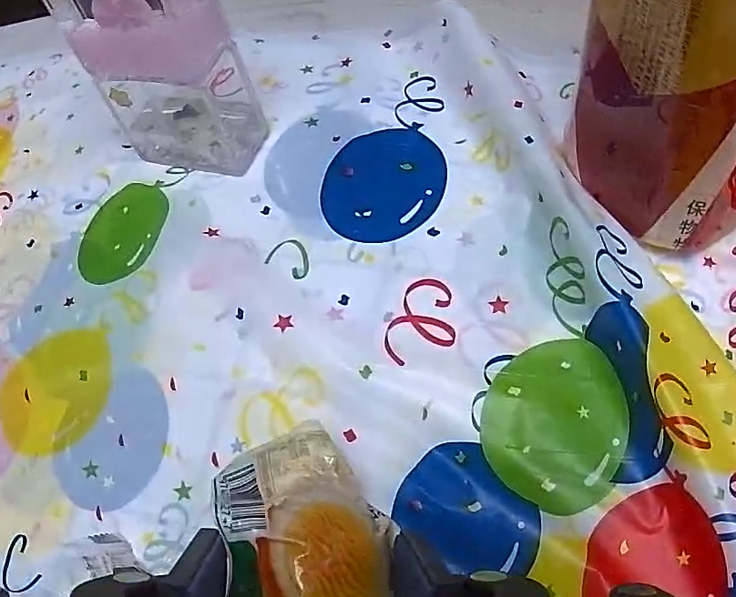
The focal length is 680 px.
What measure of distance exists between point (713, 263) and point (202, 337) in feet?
0.561

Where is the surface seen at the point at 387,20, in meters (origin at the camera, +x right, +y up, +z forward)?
(0.010, 0.124, 0.286)

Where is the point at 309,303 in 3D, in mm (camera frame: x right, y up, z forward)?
(-19, -2, 217)

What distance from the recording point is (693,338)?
0.180m

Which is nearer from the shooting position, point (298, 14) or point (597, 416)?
point (597, 416)

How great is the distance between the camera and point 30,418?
209 mm

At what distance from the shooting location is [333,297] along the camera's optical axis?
217 mm

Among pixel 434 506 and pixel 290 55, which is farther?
pixel 290 55

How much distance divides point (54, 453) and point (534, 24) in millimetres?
252

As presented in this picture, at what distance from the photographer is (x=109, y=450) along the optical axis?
200 millimetres

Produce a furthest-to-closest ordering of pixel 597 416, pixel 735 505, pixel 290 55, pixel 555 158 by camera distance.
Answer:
pixel 290 55, pixel 555 158, pixel 597 416, pixel 735 505

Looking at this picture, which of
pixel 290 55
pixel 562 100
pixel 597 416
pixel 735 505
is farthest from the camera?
pixel 290 55

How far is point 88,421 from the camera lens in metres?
0.206

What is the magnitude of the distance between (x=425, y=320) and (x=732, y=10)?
127mm

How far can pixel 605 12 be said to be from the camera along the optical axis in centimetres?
16.7

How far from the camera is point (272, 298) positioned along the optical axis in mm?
220

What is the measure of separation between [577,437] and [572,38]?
0.171 m

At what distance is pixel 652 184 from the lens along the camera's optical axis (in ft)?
0.622

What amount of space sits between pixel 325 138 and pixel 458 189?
5.6cm

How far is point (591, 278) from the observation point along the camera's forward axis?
193 mm

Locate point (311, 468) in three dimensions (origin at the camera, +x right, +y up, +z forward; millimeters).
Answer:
(-12, -36, 140)

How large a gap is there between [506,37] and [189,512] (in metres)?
0.218

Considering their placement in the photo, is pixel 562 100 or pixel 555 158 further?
pixel 562 100
